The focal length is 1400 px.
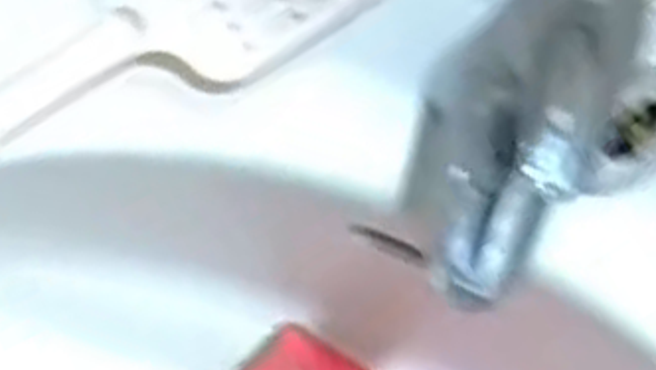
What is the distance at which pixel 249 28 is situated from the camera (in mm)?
581

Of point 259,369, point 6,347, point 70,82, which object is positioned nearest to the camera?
point 70,82

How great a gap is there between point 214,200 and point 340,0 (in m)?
0.13

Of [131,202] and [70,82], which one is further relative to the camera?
[131,202]

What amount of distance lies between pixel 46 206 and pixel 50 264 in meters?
0.03

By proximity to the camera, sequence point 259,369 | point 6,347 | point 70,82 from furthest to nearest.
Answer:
point 259,369, point 6,347, point 70,82

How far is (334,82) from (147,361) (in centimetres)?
15.8

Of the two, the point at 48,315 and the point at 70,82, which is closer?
the point at 70,82

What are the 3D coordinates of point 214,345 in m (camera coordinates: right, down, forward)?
(-0.054, 0.077, 0.667)

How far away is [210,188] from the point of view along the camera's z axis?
2.192 feet

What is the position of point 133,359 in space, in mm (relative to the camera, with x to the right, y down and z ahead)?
(-90, 81, 641)

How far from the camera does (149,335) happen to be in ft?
2.13

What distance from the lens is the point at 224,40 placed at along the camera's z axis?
0.58 metres

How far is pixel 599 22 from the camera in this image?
1.660 feet

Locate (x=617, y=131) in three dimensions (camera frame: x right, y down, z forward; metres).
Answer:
(0.114, -0.021, 0.573)

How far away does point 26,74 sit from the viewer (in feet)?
1.81

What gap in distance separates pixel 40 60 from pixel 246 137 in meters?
0.10

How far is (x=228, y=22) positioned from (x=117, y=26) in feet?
0.17

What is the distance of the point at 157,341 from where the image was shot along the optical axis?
2.132 feet

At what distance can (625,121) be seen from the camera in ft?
1.90

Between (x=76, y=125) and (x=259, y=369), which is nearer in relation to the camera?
(x=76, y=125)

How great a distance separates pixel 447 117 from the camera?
1.879ft

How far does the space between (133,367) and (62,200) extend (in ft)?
0.28
